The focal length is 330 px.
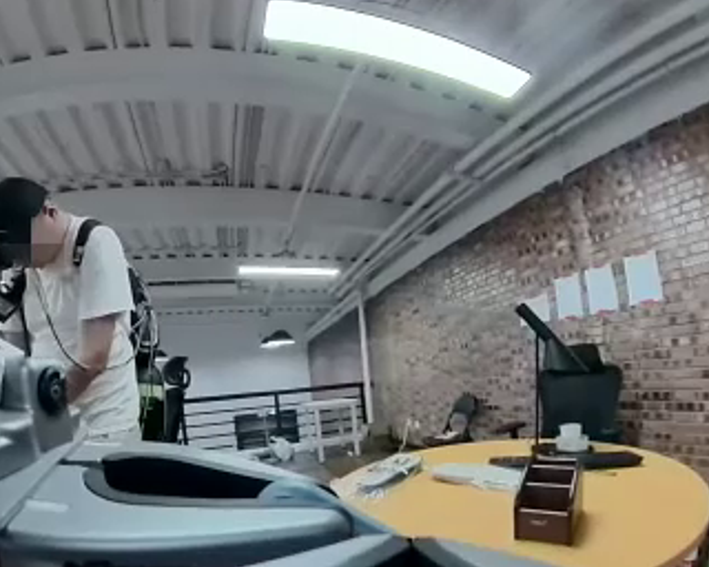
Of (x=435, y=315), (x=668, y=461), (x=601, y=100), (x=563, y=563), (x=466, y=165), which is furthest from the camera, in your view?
(x=435, y=315)

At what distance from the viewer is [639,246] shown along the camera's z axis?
1.625 meters

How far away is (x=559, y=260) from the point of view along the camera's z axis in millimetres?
2209

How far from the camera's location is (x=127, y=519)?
0.226 ft

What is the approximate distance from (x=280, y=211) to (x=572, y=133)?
270.2 cm

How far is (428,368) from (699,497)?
135.73 inches

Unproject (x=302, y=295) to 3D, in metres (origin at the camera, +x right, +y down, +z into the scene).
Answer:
(-0.928, 0.202, 6.069)

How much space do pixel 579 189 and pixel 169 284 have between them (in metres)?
5.427

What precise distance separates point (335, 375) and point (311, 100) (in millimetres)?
4616

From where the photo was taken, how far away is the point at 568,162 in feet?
7.135

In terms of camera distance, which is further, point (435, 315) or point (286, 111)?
point (435, 315)

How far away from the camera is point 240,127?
2.651m

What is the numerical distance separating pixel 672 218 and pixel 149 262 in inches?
231.49

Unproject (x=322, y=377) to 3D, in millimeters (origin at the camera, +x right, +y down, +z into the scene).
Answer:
(-628, 1716, 6065)

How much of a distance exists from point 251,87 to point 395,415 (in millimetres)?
4162

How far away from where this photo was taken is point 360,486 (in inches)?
31.71

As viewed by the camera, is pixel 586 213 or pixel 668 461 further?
pixel 586 213

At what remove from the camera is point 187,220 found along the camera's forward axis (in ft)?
10.811

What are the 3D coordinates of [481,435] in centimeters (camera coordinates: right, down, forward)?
(121.1, 142.9, 280.2)

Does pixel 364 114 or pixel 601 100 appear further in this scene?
pixel 364 114

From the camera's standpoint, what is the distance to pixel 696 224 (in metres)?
1.294

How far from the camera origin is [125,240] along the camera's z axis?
13.746 ft

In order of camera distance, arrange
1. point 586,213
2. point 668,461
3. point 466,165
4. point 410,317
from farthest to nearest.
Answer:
point 410,317
point 466,165
point 586,213
point 668,461
